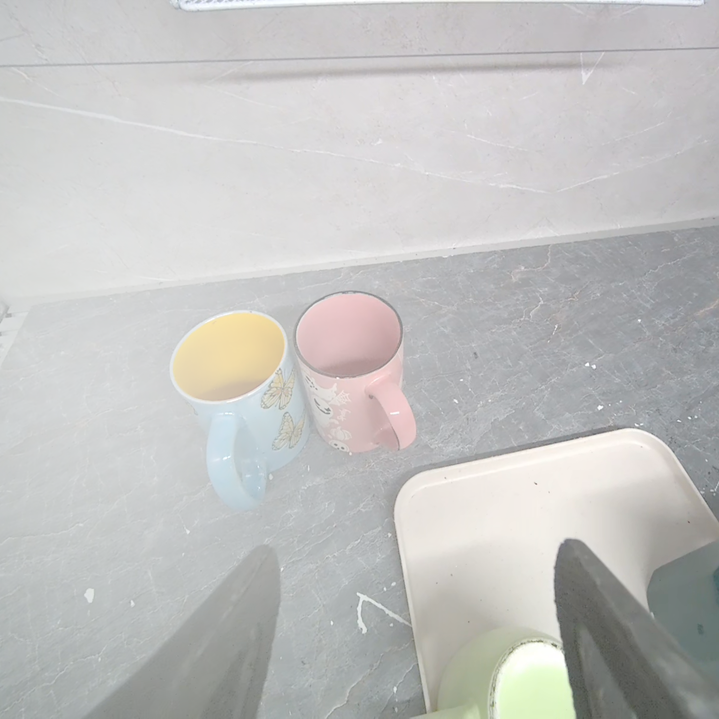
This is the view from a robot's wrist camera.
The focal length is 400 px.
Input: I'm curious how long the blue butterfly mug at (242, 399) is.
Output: 5.3 inches
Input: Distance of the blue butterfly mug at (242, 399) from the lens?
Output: 11.1 inches
